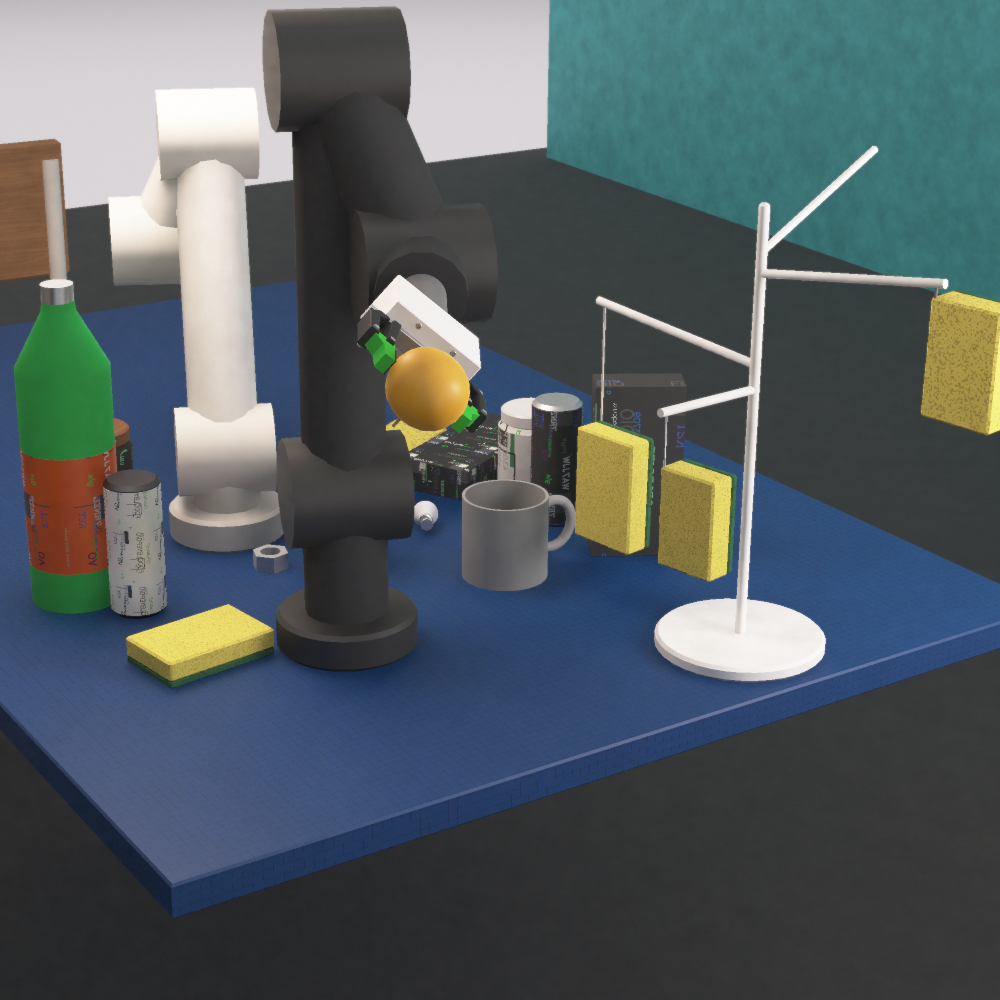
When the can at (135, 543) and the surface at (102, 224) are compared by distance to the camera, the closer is the can at (135, 543).
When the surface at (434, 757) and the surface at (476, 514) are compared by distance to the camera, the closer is the surface at (434, 757).
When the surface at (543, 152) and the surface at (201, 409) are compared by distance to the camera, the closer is the surface at (201, 409).
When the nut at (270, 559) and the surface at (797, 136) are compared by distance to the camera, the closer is the nut at (270, 559).
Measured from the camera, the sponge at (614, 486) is 192 centimetres away.
